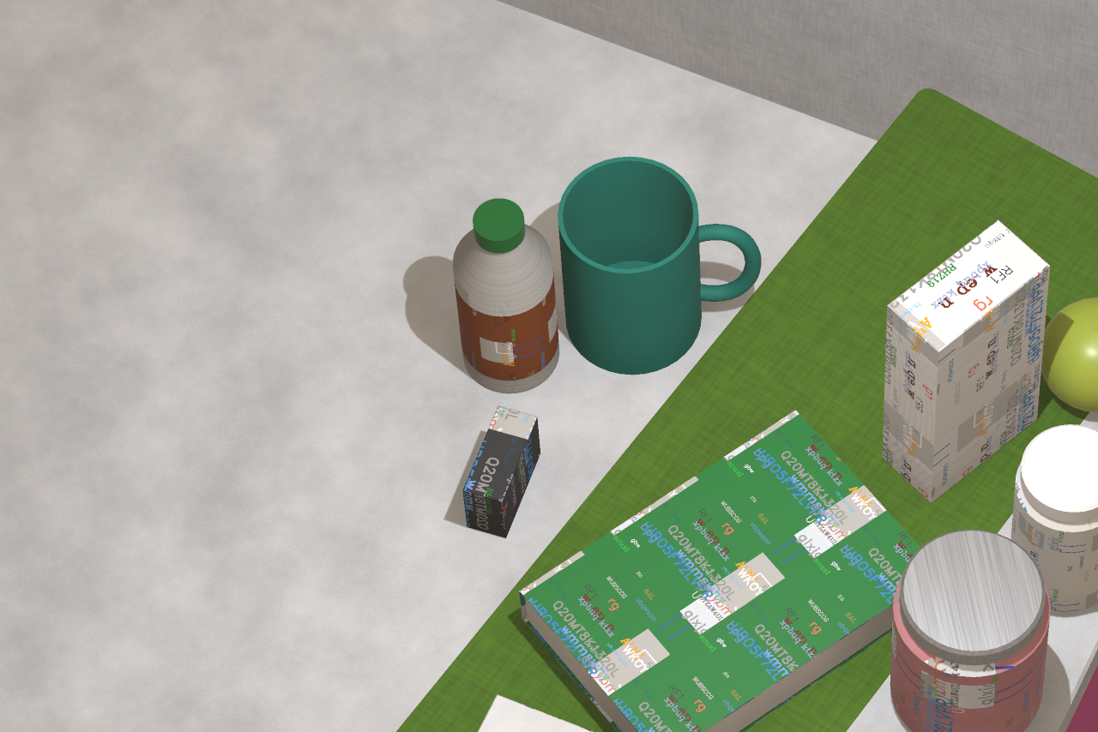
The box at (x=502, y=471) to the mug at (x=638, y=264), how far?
0.19 m.

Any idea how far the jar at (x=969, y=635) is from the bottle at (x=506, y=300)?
0.35 m.

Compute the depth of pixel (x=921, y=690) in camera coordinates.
2.62 m.

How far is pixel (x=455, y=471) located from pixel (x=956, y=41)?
0.61 m.

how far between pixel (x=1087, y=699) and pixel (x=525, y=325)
0.89 m.

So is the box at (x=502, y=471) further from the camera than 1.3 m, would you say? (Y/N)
Y.

